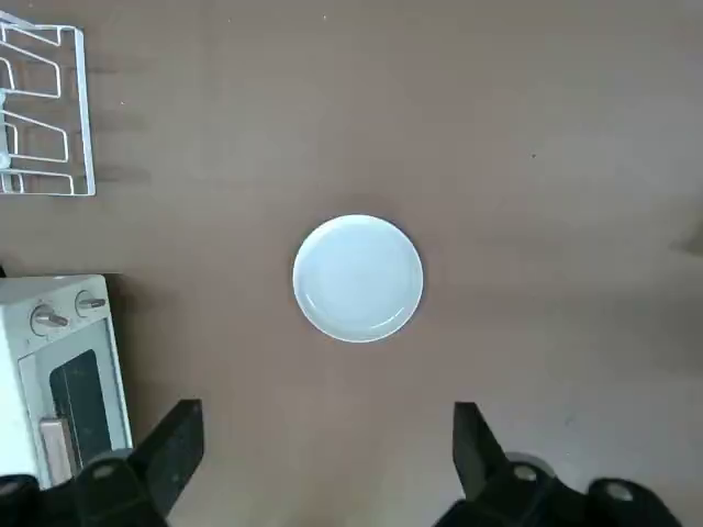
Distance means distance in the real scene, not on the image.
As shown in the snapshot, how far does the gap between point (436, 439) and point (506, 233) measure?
337 mm

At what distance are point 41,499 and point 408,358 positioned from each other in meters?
0.58

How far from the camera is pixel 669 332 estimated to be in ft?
2.00

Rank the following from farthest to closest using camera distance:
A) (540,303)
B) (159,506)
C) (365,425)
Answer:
(365,425)
(540,303)
(159,506)

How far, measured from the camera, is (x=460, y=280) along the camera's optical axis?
617mm

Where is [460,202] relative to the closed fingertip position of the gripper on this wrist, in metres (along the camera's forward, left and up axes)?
(0.440, -0.158, 0.145)

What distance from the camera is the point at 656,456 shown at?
0.65m

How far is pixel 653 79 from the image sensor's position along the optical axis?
1.801 ft

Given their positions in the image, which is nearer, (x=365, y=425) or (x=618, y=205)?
(x=618, y=205)

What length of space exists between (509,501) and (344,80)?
57.9 centimetres

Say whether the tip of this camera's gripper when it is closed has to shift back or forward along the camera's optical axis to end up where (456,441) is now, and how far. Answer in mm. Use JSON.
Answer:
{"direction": "back", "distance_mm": 23}

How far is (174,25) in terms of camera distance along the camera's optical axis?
1.902ft

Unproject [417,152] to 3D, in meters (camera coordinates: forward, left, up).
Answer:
(0.588, -0.089, 0.162)

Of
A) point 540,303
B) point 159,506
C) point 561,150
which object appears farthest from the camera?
point 540,303

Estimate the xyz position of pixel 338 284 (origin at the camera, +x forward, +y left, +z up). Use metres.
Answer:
(0.621, 0.021, -0.022)

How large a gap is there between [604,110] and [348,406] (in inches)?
21.90

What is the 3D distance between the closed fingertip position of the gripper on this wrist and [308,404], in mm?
545

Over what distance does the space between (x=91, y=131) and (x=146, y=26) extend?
0.17m

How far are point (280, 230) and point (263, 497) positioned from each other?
0.45 m

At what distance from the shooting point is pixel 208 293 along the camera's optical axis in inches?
25.59

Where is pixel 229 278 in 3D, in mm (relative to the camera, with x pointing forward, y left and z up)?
(642, 187, -13)

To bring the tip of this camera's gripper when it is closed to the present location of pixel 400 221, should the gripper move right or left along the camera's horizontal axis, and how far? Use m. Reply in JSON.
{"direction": "right", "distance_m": 0.075}

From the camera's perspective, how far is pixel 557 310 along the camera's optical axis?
61.5 centimetres

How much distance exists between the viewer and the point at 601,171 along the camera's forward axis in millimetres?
575

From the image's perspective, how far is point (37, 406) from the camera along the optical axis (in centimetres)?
49.4

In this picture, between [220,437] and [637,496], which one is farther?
[220,437]

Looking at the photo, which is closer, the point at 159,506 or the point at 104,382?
the point at 159,506
